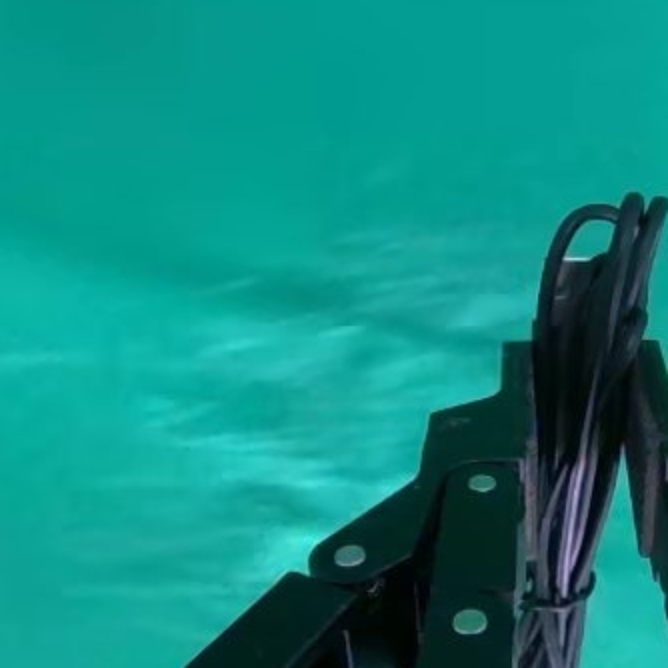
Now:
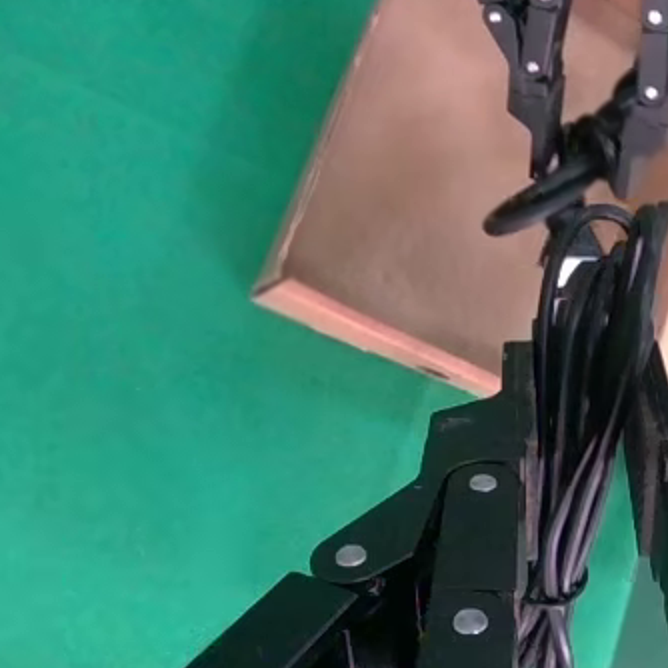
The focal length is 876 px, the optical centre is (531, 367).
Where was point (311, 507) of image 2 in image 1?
out of view
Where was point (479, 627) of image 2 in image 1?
on the gripper
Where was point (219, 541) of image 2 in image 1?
out of view
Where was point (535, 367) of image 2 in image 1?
on the gripper
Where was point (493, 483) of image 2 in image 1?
on the gripper
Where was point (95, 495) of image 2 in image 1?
out of view
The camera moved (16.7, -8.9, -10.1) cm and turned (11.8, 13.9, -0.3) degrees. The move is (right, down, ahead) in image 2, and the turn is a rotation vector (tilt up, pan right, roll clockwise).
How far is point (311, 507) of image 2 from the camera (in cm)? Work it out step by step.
In image 1: out of view, so can't triangulate
Estimated depth ≈ 39.4 cm
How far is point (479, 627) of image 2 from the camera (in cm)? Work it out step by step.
In image 1: it moves with the camera, so can't triangulate
Estimated depth ≈ 8.6 cm
